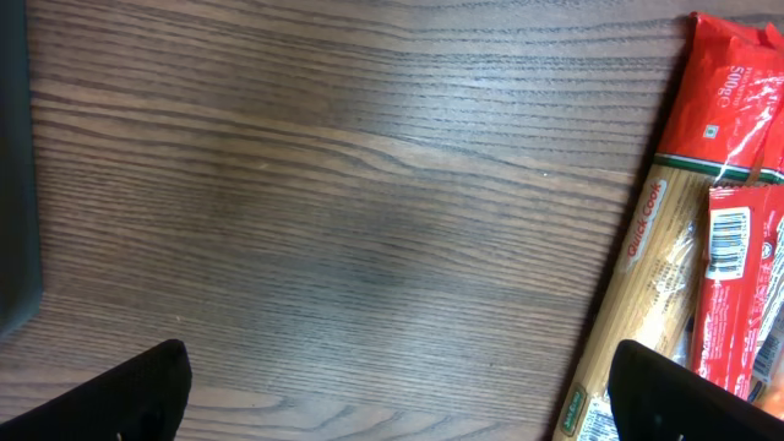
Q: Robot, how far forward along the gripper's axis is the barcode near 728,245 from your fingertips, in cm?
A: 8.2 cm
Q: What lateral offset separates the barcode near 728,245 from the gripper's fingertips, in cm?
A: 14.9 cm to the right
